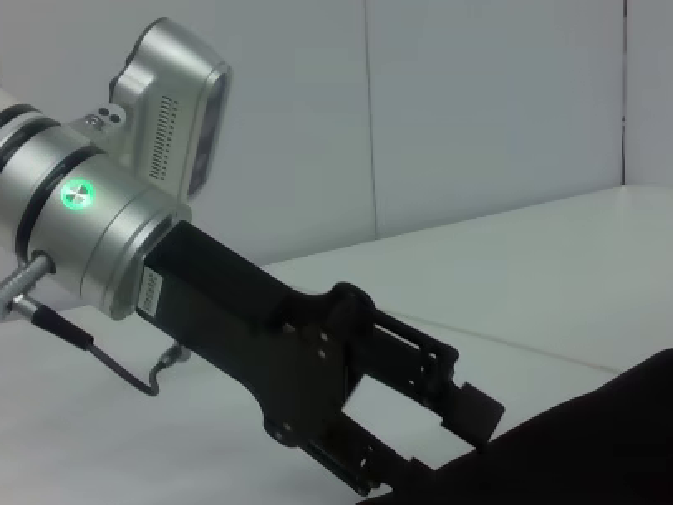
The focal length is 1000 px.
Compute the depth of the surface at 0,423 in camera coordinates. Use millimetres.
593 mm

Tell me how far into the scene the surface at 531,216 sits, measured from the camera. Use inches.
44.6 in

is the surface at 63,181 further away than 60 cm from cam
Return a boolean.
false

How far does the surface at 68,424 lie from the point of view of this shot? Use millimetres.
583 mm

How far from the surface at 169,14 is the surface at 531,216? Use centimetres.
47.5 cm

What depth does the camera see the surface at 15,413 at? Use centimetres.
60.8 cm

